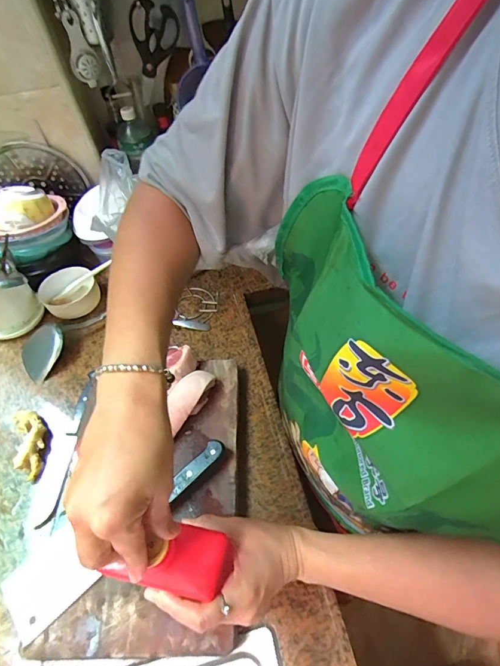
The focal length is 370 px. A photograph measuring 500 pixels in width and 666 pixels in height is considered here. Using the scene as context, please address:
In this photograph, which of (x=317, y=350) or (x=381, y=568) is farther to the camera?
(x=381, y=568)

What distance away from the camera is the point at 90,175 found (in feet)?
2.808

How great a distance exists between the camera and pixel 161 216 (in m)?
0.338

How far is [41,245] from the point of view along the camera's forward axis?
0.727 meters

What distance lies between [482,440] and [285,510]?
14.40 inches

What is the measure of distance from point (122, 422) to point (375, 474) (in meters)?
0.191

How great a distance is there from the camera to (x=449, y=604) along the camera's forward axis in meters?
0.298

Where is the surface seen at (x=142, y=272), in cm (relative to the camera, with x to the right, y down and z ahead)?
(-9.0, -5.1, 31.3)

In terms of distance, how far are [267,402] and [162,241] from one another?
1.159 feet

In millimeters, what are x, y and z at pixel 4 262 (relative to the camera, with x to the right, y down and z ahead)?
(-419, -120, 646)

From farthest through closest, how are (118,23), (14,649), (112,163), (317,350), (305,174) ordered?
(118,23) → (112,163) → (14,649) → (317,350) → (305,174)

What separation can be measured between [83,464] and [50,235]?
0.616 metres

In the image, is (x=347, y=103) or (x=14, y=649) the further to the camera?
(x=14, y=649)

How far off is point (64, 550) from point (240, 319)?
43.8cm

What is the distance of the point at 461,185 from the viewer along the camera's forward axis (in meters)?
0.163

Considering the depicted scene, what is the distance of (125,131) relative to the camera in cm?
83.8

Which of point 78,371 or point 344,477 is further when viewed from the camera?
point 78,371

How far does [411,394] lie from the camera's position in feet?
0.717

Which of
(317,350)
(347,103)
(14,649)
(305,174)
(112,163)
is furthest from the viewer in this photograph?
(112,163)

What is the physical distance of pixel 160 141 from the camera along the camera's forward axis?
337 millimetres

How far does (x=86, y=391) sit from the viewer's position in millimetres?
609

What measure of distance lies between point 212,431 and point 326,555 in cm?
24.5

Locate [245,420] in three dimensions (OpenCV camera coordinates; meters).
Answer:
(-0.007, 0.141, 0.600)
